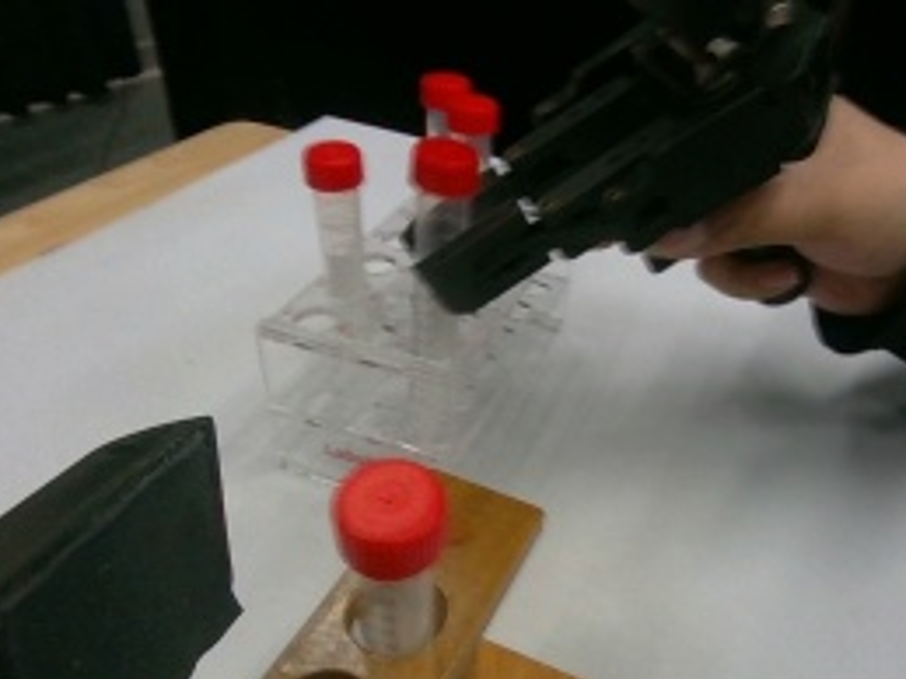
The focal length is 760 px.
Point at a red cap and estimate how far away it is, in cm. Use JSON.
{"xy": [390, 505], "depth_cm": 13.6}
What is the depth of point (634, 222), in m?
0.223
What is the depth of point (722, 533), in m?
0.313
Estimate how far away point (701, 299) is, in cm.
45.3
